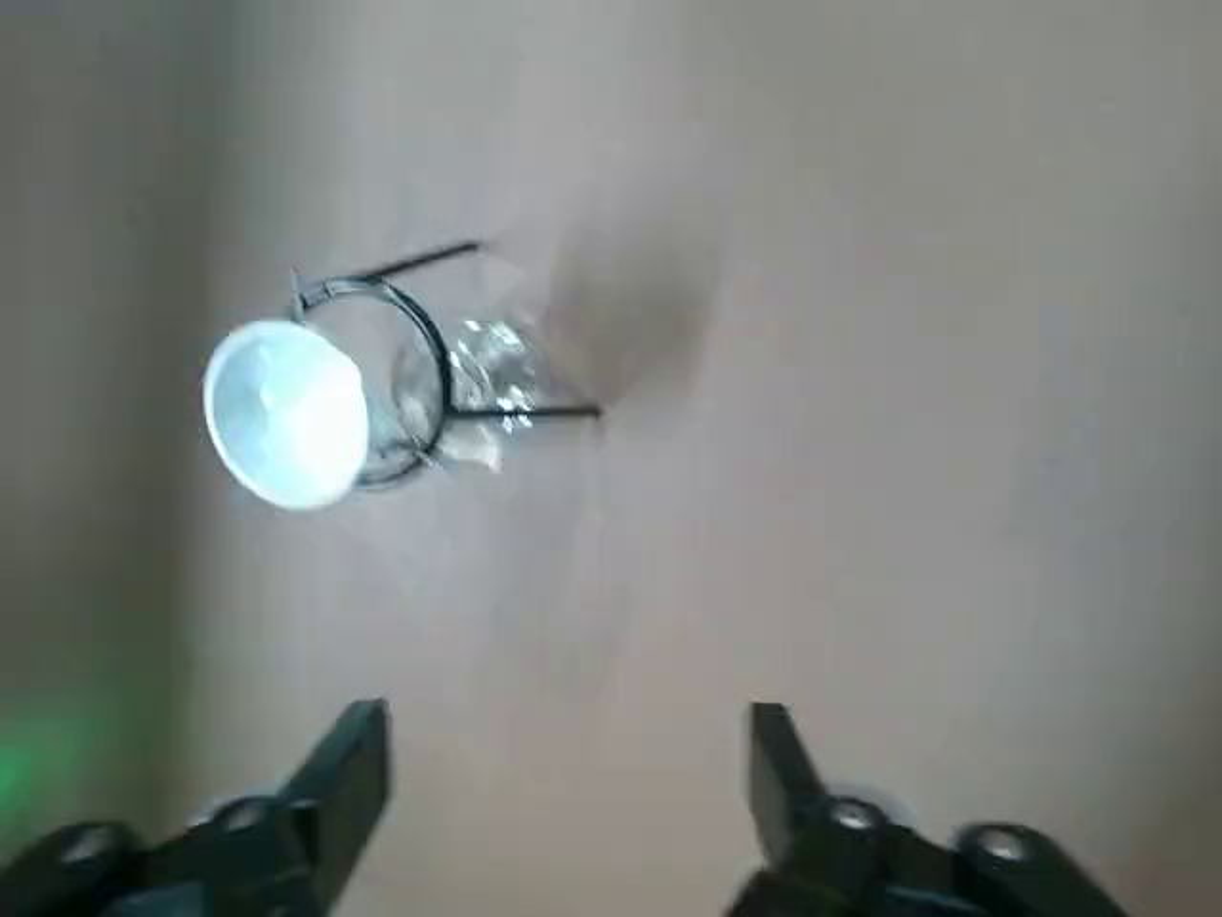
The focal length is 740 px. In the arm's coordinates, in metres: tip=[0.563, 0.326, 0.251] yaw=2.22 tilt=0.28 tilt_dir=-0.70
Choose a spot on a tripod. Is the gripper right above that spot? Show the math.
Tripod: pixel (428, 363)
Going straight down, the gripper lands at: (723, 486)
Gap right in the image: about -0.167 m
Gap up in the image: about 0.064 m
Image right, in the arm's axes = (cos(yaw), sin(yaw)) = (cos(2.22), sin(2.22)) = (-0.605, 0.797)
Image up, in the arm's axes = (-sin(yaw), cos(yaw)) = (-0.797, -0.605)
Move = gap right * image right + gap up * image up = -0.167 * (-0.605, 0.797) + 0.064 * (-0.797, -0.605) = (0.050, -0.172) m
Goal = tip + move = (0.563, 0.326) + (0.050, -0.172) = (0.613, 0.154) m
Distance to move = sqrt(0.050^2 + (-0.172)^2) = 0.179 m
Lined up (within 0.02 m)? 0.179 >= 0.02, so no
